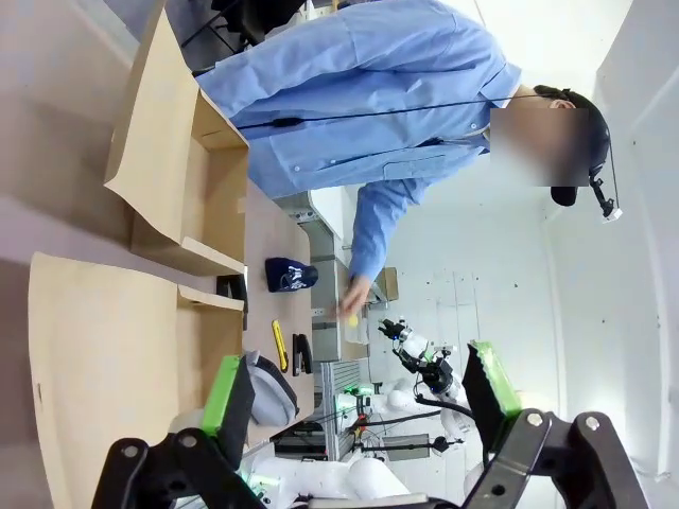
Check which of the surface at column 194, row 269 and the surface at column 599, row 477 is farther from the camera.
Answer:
surface at column 194, row 269
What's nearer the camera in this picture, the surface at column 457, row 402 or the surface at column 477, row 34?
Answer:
surface at column 477, row 34
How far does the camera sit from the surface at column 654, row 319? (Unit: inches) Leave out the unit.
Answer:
71.9
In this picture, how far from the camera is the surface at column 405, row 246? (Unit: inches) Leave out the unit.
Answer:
144.9
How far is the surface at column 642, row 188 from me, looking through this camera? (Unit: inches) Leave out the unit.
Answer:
74.4
